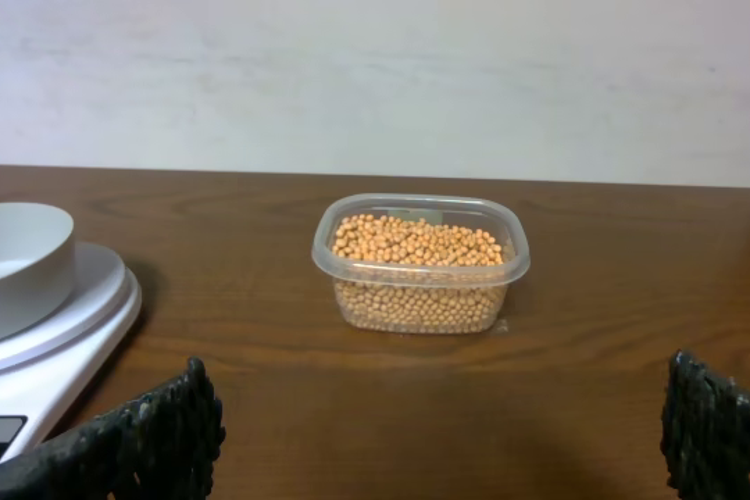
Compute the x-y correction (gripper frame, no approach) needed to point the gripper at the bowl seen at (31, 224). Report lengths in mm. 290 mm left, 47 mm down
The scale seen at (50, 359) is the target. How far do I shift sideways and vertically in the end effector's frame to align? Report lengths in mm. 239 mm left, 107 mm down
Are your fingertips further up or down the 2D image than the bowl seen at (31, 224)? down
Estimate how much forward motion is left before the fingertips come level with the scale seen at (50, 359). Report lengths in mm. ~150 mm
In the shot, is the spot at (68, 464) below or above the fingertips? below
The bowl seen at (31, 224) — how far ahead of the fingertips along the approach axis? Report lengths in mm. ~224 mm
